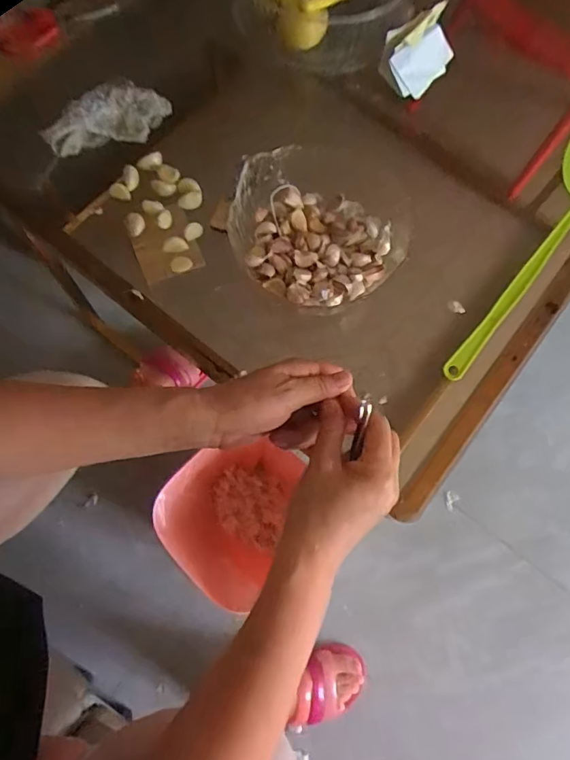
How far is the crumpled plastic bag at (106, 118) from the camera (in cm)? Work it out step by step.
Endpoints: (41, 132), (172, 108)
Actual size ≈ 16.0 cm
Apparent size = √((172 - 41)² + (132 - 108)²) = 133 px
Focal length ≈ 490 px
Depth = focal length · actual size / apparent size = 490 · 16.0 / 133 = 58.9 cm
